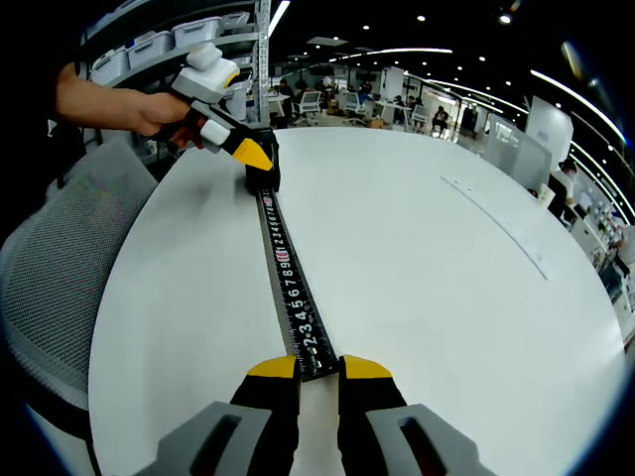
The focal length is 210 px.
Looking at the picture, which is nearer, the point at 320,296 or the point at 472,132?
the point at 320,296

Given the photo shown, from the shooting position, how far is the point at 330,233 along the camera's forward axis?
0.215m

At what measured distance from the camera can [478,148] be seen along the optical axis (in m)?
3.290

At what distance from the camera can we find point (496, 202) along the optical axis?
304 mm

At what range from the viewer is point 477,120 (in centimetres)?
341.1

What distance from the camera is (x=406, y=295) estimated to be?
163mm

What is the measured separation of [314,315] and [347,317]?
28 mm

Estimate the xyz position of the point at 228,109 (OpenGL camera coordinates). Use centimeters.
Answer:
(-55.4, 86.7, -96.0)

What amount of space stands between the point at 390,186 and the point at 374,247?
0.470 feet

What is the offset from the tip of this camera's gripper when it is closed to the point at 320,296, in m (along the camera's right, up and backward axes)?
(-0.004, 0.028, -0.037)

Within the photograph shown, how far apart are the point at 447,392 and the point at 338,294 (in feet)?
0.383

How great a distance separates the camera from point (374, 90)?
421.4 cm

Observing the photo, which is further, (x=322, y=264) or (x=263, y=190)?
(x=263, y=190)

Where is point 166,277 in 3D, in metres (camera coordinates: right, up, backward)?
(-0.152, -0.024, -0.166)

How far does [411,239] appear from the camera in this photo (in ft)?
0.696

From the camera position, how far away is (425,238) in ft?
0.705

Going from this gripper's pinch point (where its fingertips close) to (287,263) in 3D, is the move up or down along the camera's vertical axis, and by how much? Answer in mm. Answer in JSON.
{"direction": "up", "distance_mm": 53}

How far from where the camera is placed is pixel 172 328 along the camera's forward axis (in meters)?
0.130

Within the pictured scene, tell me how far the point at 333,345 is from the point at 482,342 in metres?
0.129

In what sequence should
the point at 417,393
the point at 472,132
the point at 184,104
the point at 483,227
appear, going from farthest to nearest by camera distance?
the point at 472,132 > the point at 483,227 > the point at 184,104 > the point at 417,393

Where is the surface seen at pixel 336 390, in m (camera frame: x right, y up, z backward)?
(0.010, -0.085, -0.110)

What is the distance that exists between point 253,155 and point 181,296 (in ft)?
0.567

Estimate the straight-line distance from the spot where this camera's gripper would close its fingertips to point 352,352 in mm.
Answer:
19

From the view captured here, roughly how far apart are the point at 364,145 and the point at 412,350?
0.468m

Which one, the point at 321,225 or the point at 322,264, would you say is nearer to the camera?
the point at 322,264

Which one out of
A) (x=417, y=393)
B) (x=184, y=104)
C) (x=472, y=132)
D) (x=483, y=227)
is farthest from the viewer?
(x=472, y=132)

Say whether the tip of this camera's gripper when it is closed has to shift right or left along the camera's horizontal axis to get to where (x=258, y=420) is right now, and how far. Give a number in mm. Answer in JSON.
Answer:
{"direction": "left", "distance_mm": 24}
